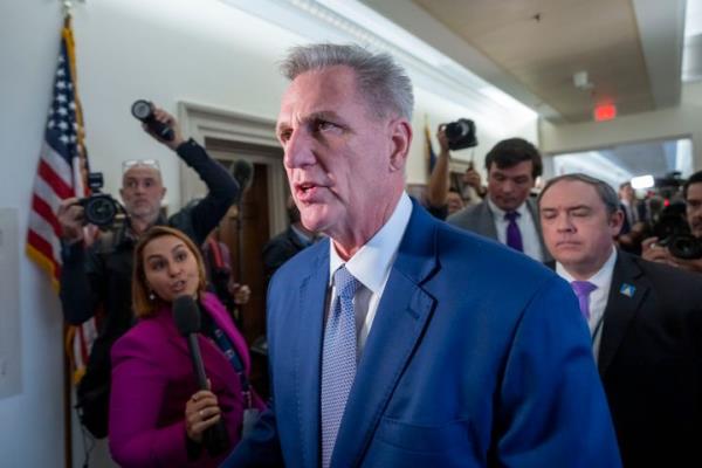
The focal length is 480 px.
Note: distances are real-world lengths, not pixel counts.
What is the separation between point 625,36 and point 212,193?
11.7ft

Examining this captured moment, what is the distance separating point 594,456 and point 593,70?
4984 mm

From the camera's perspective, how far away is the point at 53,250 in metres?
2.16

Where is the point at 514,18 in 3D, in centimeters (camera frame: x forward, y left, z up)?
(337, -114, 151)

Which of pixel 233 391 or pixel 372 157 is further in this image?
pixel 233 391

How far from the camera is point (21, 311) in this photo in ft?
6.92

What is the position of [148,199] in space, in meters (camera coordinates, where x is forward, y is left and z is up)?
(2.22, 0.94, 0.16)

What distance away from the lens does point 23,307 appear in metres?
2.12

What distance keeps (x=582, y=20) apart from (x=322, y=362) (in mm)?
3619

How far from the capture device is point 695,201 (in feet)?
6.99

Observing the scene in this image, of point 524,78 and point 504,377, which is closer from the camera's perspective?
point 504,377

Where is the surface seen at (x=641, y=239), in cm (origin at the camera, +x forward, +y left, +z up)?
(277, -167, -3)

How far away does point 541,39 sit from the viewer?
381 centimetres

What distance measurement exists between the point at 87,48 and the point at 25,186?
0.76 metres

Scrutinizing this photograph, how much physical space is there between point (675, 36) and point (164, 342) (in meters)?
4.45

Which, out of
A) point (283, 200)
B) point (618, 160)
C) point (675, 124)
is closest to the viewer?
point (283, 200)

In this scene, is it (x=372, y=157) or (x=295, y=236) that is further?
(x=295, y=236)

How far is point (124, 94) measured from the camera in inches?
99.9

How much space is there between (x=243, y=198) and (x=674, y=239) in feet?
9.07

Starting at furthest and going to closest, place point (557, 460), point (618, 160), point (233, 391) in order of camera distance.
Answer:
point (618, 160) → point (233, 391) → point (557, 460)

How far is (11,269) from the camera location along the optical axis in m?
2.08

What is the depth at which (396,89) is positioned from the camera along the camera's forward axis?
0.83 m

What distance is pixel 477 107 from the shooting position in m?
6.55
